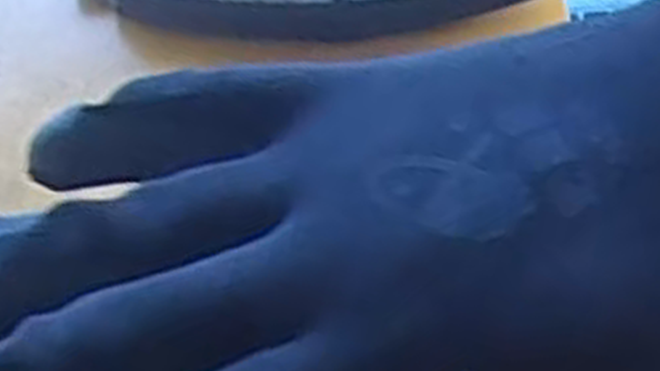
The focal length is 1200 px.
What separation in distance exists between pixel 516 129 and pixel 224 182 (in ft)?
0.19

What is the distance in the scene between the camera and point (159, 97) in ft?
0.84

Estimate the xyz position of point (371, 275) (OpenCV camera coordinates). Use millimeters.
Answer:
(7, 16, 208)

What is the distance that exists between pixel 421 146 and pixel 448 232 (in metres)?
0.02

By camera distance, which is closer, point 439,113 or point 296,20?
point 439,113

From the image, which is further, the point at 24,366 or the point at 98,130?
the point at 98,130

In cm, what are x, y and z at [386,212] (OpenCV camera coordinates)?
(1.0, 0.5, 21.5)

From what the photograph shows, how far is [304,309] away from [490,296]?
0.03 metres

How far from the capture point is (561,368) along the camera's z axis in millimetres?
193

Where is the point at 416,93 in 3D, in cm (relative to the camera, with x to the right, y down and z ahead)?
(1.7, -1.8, 23.4)

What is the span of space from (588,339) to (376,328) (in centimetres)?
3.6

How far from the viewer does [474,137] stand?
22.0 cm

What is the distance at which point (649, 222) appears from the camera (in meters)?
0.20

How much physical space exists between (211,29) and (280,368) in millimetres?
138

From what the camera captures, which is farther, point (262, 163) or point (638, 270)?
point (262, 163)

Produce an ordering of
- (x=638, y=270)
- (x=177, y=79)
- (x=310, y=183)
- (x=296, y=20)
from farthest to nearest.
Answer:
(x=296, y=20) > (x=177, y=79) > (x=310, y=183) > (x=638, y=270)

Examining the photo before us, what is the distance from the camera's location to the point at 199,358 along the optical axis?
0.21 m

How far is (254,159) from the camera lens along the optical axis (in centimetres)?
23.9

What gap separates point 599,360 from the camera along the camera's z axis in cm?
19.2

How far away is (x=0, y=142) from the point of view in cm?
30.3

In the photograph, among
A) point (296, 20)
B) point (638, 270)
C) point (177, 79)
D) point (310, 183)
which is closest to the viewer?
point (638, 270)

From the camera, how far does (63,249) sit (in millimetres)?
233
